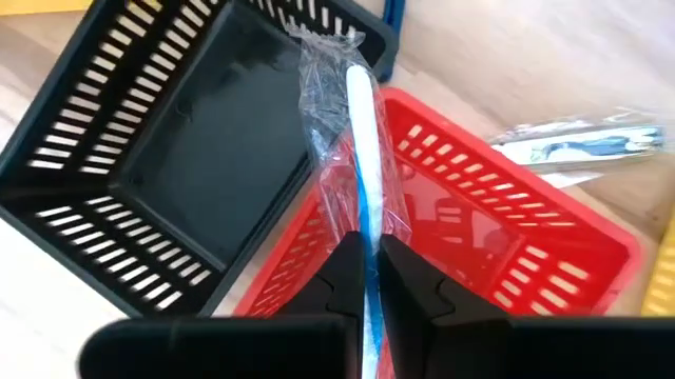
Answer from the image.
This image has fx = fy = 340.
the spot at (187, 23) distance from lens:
17.1 cm
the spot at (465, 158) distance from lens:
13.4 cm
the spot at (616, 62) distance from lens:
16.6 cm
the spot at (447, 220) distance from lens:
17.4 cm
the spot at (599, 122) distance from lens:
16.8 cm
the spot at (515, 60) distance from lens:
17.1 cm
